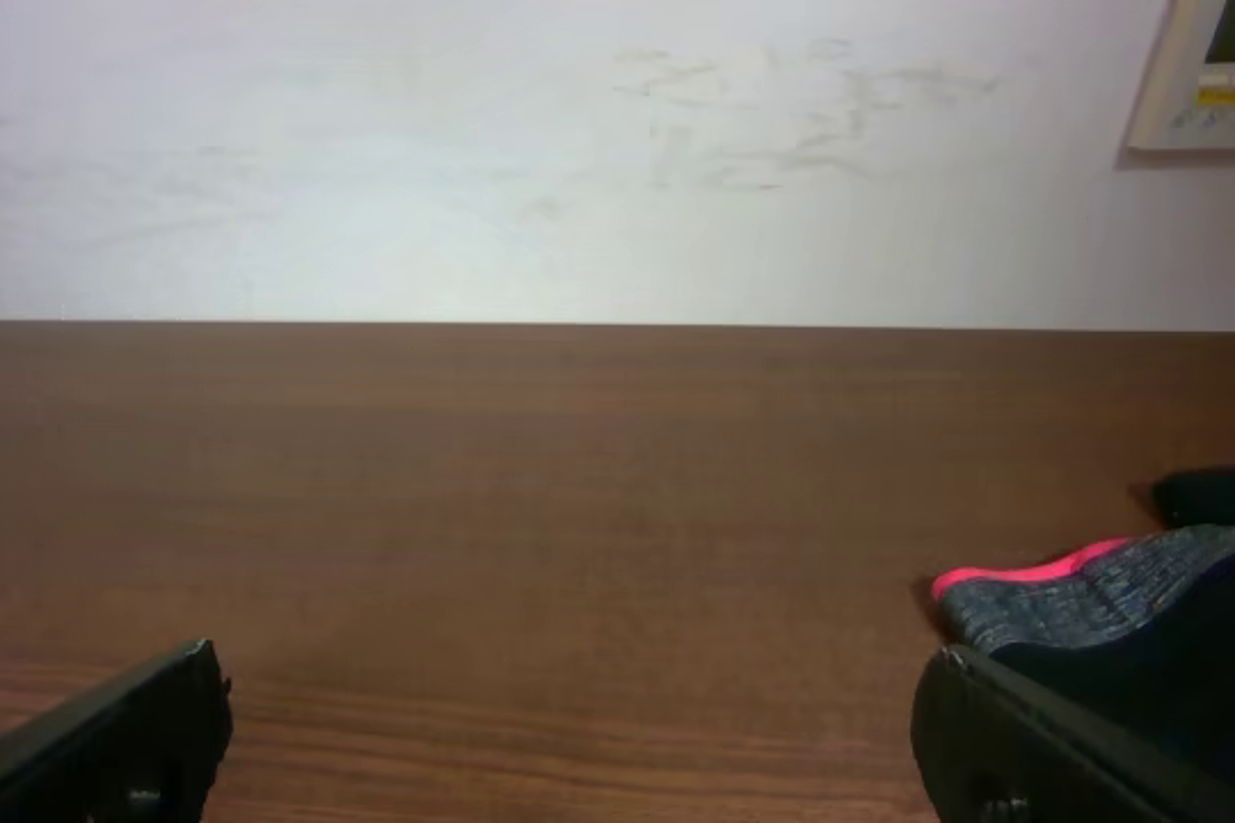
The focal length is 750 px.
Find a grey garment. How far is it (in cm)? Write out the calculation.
Pixel: (1082, 609)
Endpoints: (1118, 548), (1138, 628)
Apparent size = √((1138 - 1118)² + (628 - 548)²) = 82 px
Actual size ≈ 3.7 cm
Depth = focal length · actual size / apparent size = 750 · 3.7 / 82 = 33.8 cm
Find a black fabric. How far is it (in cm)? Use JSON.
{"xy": [1233, 494], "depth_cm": 37.0}
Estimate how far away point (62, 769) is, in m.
0.07
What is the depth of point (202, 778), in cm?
8.9
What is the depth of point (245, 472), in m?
0.45
